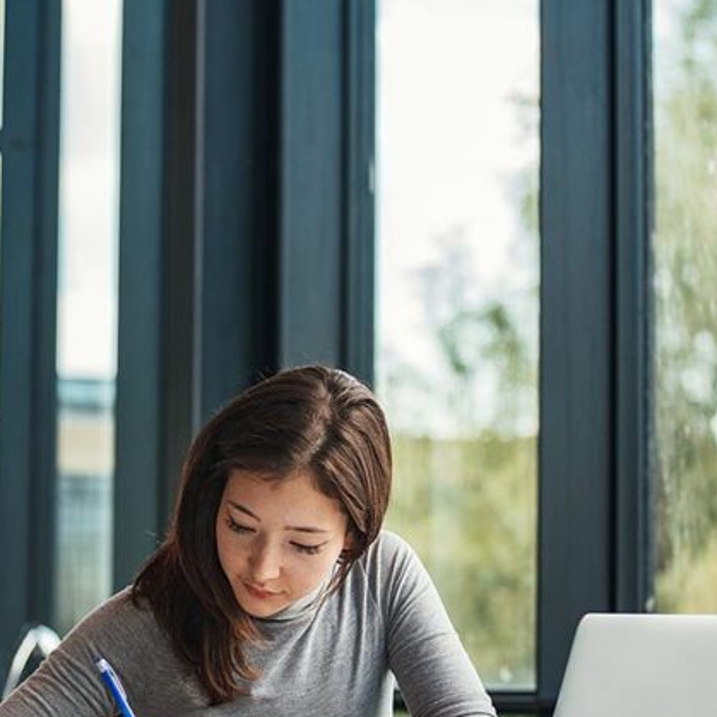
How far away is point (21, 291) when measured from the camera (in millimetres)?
5120

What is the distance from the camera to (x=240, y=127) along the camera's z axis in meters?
4.15

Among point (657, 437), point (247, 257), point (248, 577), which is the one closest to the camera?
point (248, 577)

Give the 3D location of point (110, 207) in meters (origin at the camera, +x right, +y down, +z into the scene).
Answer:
(-0.66, -0.40, 4.96)

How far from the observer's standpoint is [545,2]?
142 inches

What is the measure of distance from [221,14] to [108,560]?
1.54 m

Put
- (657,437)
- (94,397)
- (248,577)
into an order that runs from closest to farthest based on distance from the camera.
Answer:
1. (248,577)
2. (657,437)
3. (94,397)

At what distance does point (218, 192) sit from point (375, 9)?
532 millimetres

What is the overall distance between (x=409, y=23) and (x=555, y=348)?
0.84 meters

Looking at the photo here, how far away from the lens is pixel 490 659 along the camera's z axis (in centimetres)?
370

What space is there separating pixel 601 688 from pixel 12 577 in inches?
139

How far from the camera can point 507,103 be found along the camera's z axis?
12.4 ft

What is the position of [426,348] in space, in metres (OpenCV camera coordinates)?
(0.14, -0.02, 3.88)

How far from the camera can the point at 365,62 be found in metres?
4.00

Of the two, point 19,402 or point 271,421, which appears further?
point 19,402

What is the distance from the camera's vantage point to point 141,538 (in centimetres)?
461

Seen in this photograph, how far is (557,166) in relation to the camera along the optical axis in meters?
3.56

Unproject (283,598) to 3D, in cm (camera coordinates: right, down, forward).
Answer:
(-9, 30, 233)

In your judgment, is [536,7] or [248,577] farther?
[536,7]

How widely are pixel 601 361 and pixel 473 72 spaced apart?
71cm

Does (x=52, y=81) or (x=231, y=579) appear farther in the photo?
(x=52, y=81)

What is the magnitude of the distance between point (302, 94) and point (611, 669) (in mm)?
2427

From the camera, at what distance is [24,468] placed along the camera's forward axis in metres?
5.09
